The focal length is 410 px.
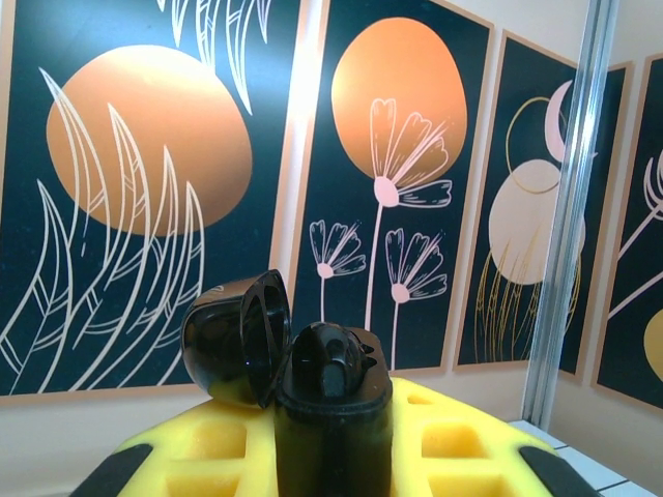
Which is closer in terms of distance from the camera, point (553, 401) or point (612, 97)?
point (612, 97)

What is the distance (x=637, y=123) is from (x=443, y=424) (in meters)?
0.914

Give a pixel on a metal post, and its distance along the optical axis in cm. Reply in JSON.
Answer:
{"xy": [564, 206], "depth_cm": 84.2}

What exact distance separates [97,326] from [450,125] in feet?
1.996

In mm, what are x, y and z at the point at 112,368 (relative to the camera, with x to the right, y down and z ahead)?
(-269, 145, 503)

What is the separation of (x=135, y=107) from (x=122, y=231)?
148 millimetres

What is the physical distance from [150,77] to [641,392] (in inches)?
36.26

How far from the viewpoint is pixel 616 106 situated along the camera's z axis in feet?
2.577

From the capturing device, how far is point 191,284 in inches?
21.05

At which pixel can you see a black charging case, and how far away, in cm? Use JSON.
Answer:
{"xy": [332, 414], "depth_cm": 6.1}

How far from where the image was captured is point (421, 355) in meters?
0.729

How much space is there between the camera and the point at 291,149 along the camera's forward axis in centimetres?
57.4

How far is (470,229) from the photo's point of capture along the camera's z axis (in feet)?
2.449

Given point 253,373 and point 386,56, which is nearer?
point 253,373

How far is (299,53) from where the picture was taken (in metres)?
0.563

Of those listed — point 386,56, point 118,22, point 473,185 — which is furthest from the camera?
point 473,185

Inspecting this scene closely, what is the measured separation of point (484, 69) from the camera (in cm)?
71.6

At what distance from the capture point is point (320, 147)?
0.594 metres

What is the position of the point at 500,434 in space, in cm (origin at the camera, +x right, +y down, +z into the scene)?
(2.8, 3.0, 6.7)
